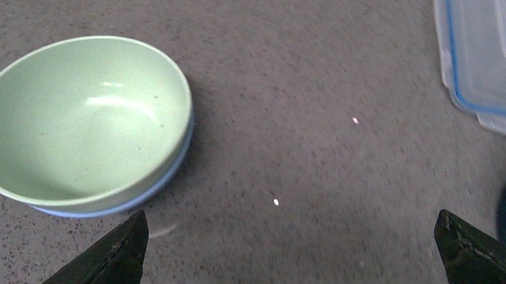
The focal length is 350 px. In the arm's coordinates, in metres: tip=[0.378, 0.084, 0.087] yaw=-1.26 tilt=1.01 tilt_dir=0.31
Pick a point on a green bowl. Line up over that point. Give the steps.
Green bowl: pixel (81, 123)
Where the gripper would land: (262, 282)
Offset right in the image ≈ -0.150 m
Offset up in the image ≈ 0.116 m
Image right, in the arm's axes = (cos(yaw), sin(yaw)) = (cos(-1.26), sin(-1.26)) = (0.306, -0.952)
Image up, in the arm's axes = (-sin(yaw), cos(yaw)) = (0.952, 0.306)
Move = offset right * image right + offset up * image up = -0.150 * (0.306, -0.952) + 0.116 * (0.952, 0.306) = (0.065, 0.178) m
Target = tip + move = (0.378, 0.084) + (0.065, 0.178) = (0.443, 0.262) m
Length of the move = sqrt(0.065^2 + 0.178^2) = 0.189 m
Lined up to begin with (within 0.02 m)? 0.189 >= 0.02, so no
